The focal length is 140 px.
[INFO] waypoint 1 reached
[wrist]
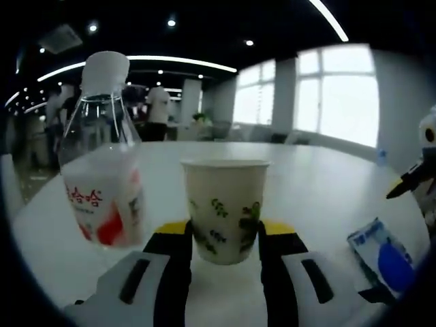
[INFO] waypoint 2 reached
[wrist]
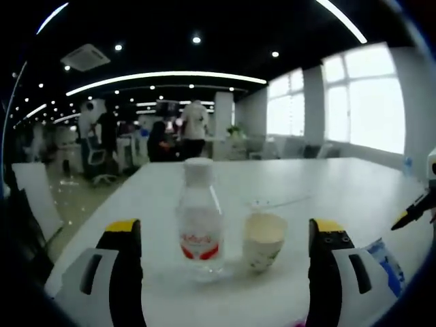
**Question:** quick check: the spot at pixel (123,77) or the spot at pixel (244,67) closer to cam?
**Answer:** spot at pixel (123,77)

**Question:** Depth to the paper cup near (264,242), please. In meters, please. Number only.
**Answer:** 0.15

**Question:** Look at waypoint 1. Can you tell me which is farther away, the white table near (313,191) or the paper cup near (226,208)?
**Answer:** white table

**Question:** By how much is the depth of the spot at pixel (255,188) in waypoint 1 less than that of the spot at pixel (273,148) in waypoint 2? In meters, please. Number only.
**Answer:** 2.80

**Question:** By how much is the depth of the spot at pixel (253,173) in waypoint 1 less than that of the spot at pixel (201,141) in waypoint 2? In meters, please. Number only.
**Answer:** 2.51

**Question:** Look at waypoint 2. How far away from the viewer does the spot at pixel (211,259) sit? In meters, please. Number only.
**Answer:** 0.13

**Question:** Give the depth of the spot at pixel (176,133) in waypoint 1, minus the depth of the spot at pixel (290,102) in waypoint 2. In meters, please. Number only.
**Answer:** -0.44

